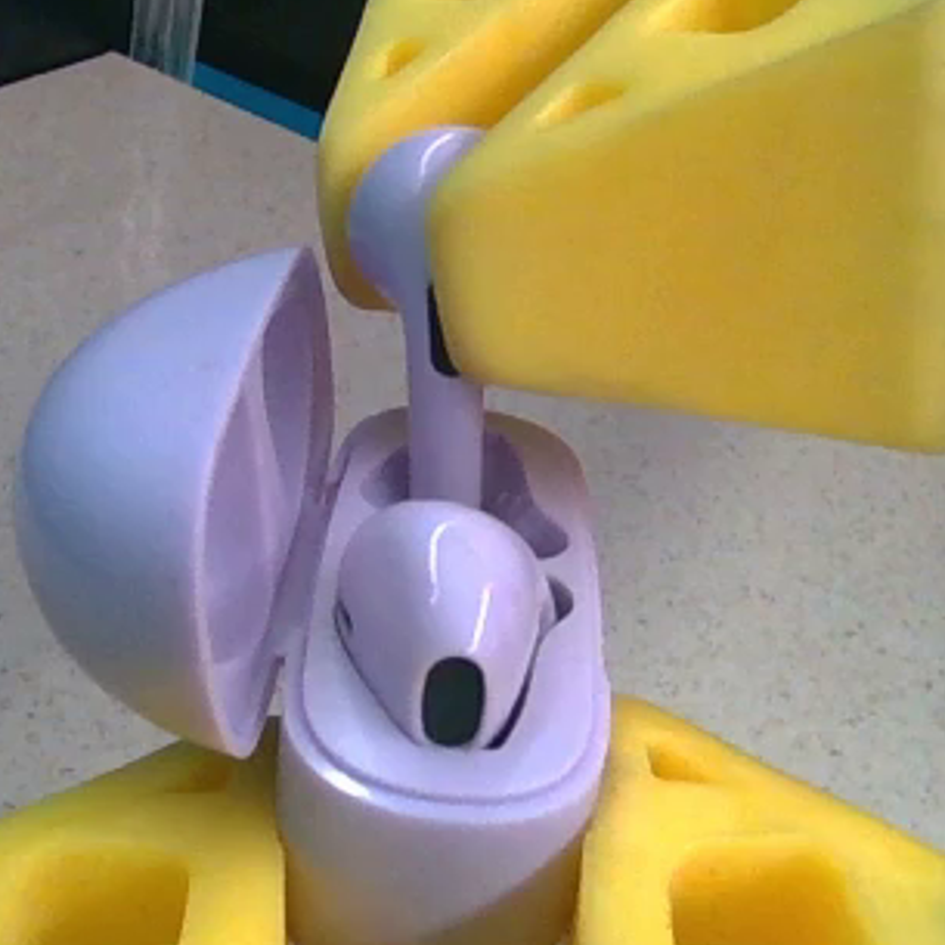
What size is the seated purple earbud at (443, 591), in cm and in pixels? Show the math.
True size ≈ 1.3 cm
Edge pixels: (399, 727), (471, 510)
Size in the image = √((471 − 399)² + (727 − 510)²) = 229 px
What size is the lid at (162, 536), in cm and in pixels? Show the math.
True size ≈ 2.9 cm
Edge pixels: (140, 714), (196, 277)
Size in the image = √((196 − 140)² + (714 − 277)²) = 441 px
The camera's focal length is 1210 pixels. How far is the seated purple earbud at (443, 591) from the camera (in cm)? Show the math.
Depth = focal length × true size ÷ size in the image = 1210 × 1.3 ÷ 229 = 6.9 cm
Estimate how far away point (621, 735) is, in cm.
7.9
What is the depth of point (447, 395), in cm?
8.9
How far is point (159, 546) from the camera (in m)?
0.07
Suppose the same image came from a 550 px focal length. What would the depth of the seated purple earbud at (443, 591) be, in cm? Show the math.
Depth = focal length × true size ÷ size in the image = 550 × 1.3 ÷ 229 = 3.1 cm
